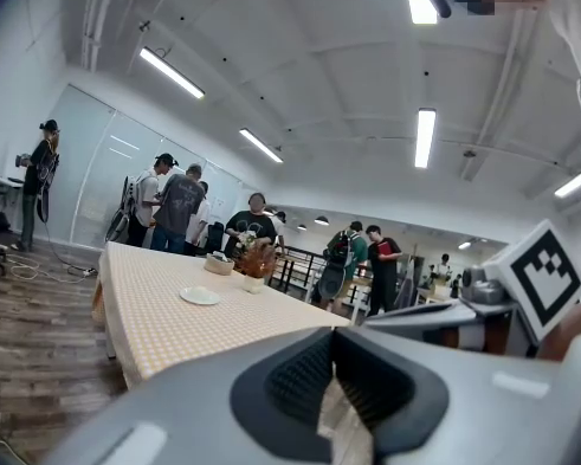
Input: does the spot at pixel column 431, row 157 sit further than 4 ft away from the lens
Write 1 for yes and 0 for no.
Output: 1
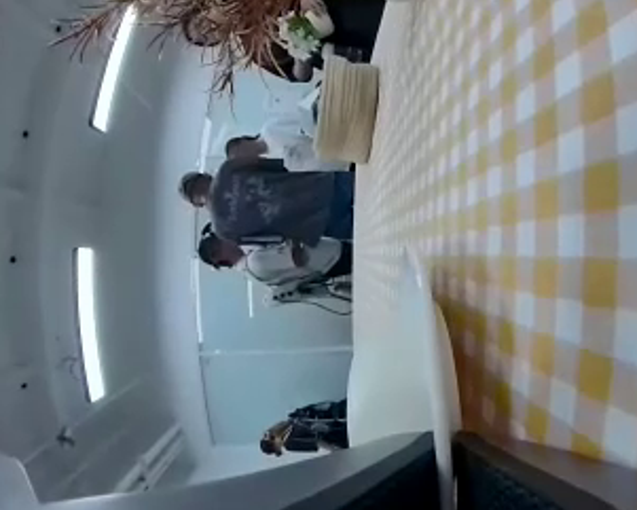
Input: does the spot at pixel column 282, row 191 sit further than 4 ft away from the lens
Write 1 for yes and 0 for no.
Output: 1
